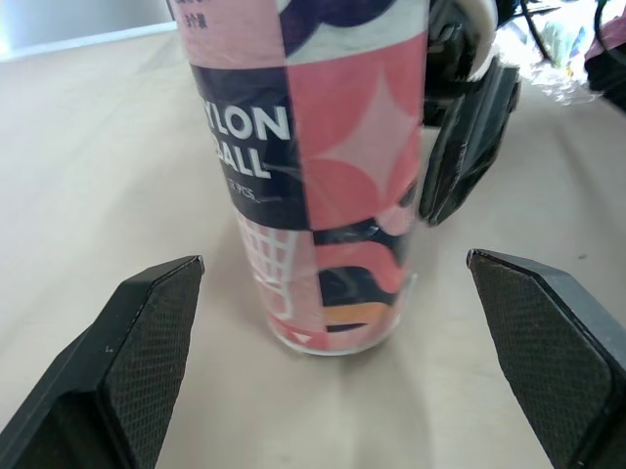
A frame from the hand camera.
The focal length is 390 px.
Of the point at <401, 439> and the point at <317, 28>, the camera is closer to the point at <317, 28>.
Of the point at <269, 279> and the point at <278, 92>, the camera is closer to the point at <278, 92>.
Of the point at <304, 41> and the point at <358, 422>, the camera is closer to the point at <304, 41>.
The distance between the lens and the point at <393, 455> is 106 mm.
The actual distance between the point at <304, 41> and the point at <317, 28> is close to 3 mm.
